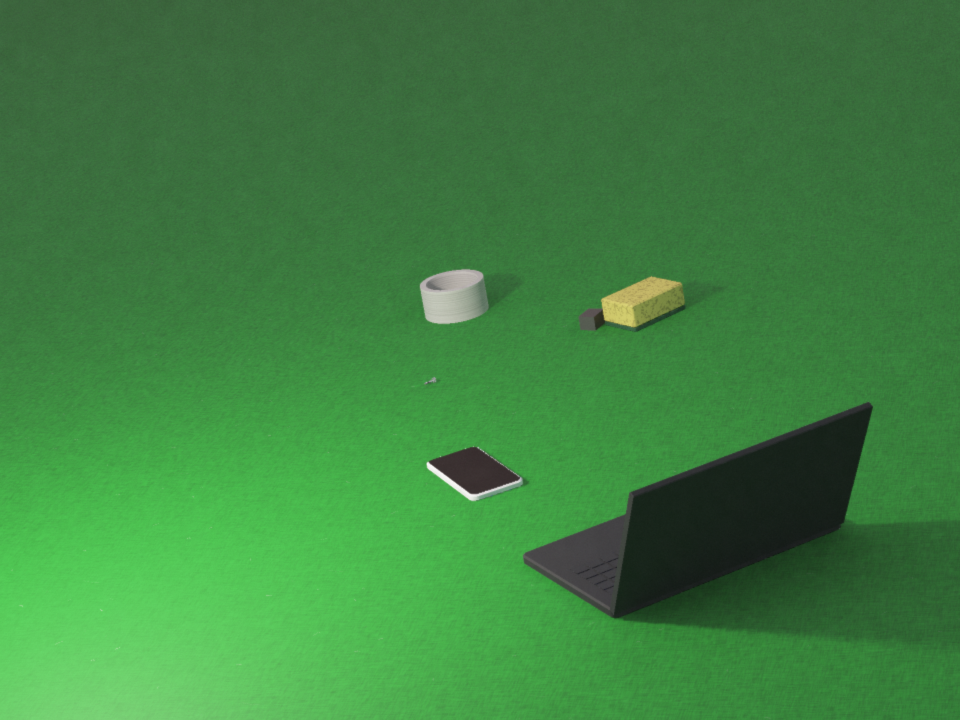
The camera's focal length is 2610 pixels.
1. Find the depth of the laptop at <713, 518>. Report lengths in cm.
approximately 274cm
2. What's the z-distance of the phone at <474, 473> from the camera? Report lengths in cm.
approximately 319cm
3. Is the block at <591, 319> in front of pixel <733, 565>, as seen from the camera? True or false?
false
4. Which one is closer to the lens, pixel <300, 634> or pixel <490, 125>, in this image?
pixel <300, 634>
